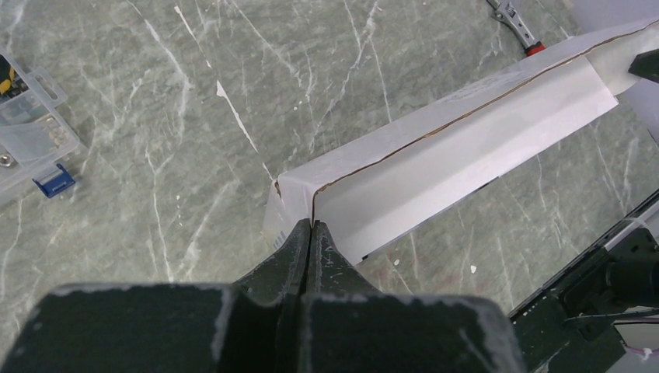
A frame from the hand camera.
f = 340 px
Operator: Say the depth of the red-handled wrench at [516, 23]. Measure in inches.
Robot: ~20.8in
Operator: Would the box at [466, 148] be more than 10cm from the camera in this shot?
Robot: yes
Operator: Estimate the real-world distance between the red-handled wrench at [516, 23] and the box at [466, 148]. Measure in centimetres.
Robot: ~45.1cm
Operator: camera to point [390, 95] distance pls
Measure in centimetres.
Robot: ~45.7cm
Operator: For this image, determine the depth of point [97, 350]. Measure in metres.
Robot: ~0.030m
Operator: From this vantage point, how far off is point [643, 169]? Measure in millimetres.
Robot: ~540mm
